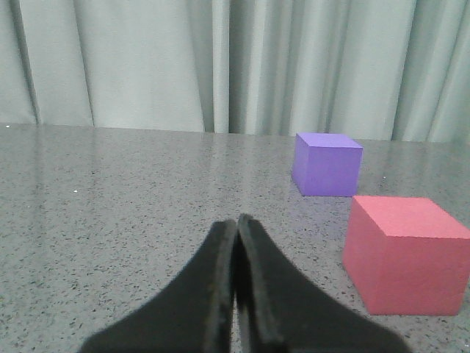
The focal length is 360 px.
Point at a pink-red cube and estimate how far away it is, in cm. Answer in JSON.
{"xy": [407, 253], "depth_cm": 22.3}
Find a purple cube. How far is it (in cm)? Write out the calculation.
Pixel: (327, 159)
Opposite edges: (294, 163), (359, 166)
Apparent size = sqrt((359 - 294)**2 + (166 - 163)**2) = 65 px
Physical size ~ 7.7 cm
Depth = focal length * physical size / apparent size = 360 * 7.7 / 65 = 42.6 cm
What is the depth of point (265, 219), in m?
0.35
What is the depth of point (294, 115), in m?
0.68
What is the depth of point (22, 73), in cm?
61.8
